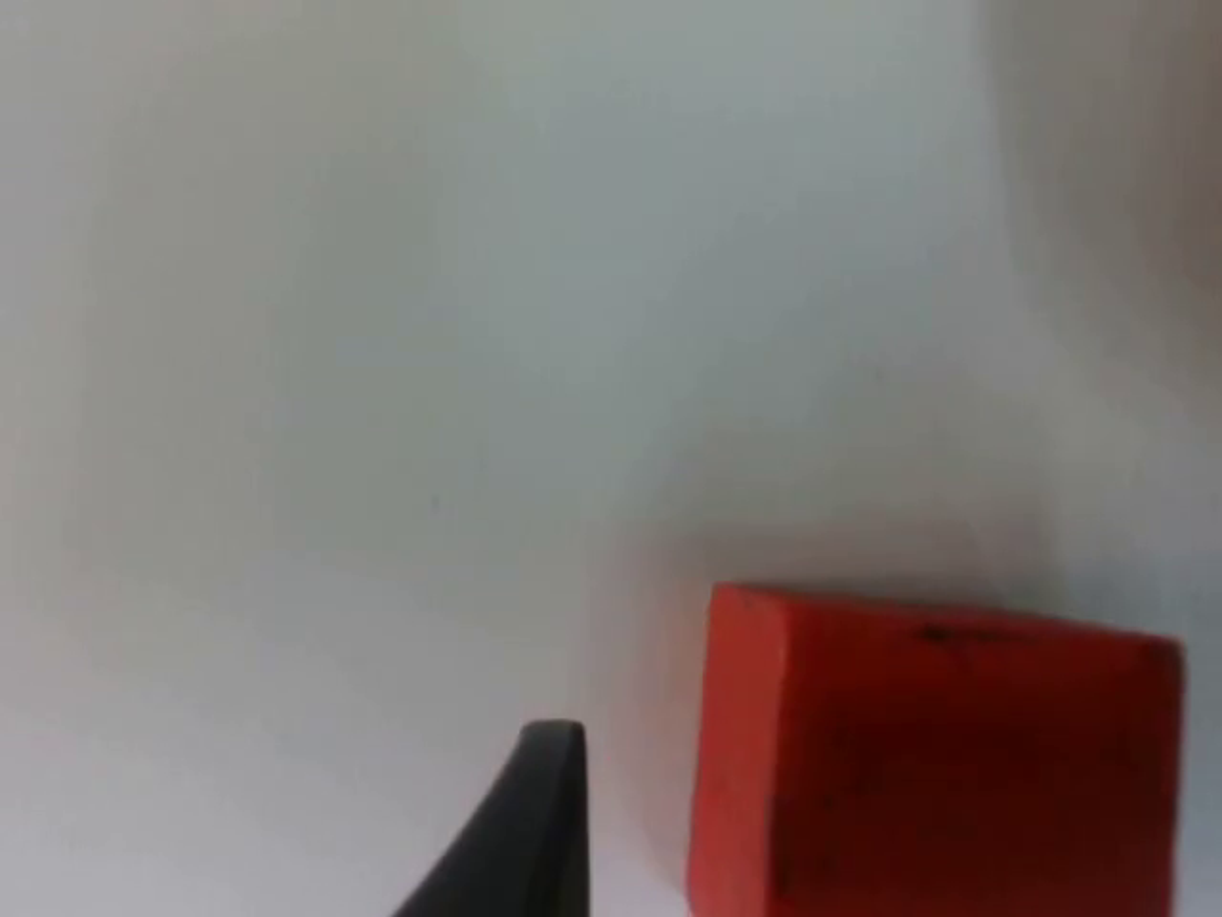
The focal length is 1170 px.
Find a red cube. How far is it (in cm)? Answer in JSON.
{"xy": [936, 755], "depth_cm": 13.7}
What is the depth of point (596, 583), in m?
0.18
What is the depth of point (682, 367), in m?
0.19
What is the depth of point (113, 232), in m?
0.18
